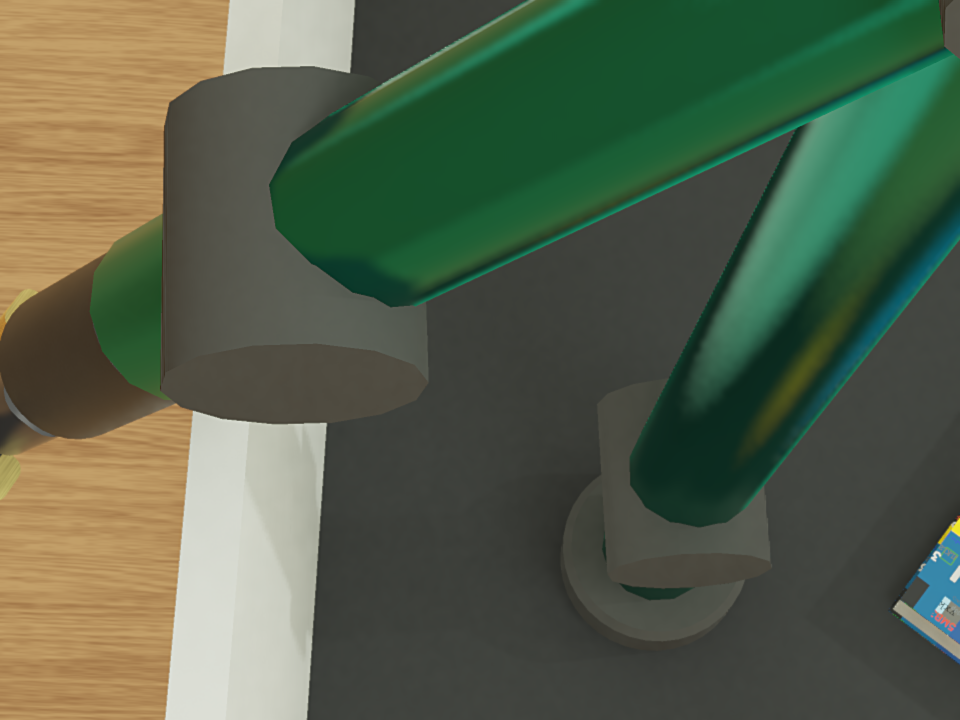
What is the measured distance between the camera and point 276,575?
79.7cm

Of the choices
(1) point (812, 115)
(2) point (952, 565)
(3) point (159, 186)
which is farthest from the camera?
(3) point (159, 186)

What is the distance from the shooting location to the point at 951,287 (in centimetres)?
104.5

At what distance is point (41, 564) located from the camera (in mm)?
1805

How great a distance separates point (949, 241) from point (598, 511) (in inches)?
18.35

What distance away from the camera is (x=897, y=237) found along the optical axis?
19.91 inches

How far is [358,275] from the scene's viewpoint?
0.487 metres

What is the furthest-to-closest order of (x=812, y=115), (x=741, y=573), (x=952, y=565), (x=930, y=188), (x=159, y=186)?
(x=159, y=186) → (x=952, y=565) → (x=741, y=573) → (x=930, y=188) → (x=812, y=115)

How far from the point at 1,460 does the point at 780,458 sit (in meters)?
0.283

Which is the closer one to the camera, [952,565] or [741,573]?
[741,573]

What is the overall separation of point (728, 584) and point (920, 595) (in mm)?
96

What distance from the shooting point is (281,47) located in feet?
2.418

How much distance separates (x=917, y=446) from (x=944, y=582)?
84 mm

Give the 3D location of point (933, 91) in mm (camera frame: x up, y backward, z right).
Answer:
(60, -435, 101)

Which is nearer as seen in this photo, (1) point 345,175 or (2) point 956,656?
(1) point 345,175

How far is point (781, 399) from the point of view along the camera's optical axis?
0.640m

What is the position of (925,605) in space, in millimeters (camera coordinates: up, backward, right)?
(-121, -961, 220)

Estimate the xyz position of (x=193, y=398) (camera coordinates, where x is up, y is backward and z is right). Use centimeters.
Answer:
(-1.0, -52.2, -7.7)

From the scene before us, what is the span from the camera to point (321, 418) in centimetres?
54.4

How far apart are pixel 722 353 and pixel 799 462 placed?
1.278 feet

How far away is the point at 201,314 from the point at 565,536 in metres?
0.499

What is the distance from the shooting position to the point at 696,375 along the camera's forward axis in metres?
0.674

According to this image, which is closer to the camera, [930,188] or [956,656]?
[930,188]
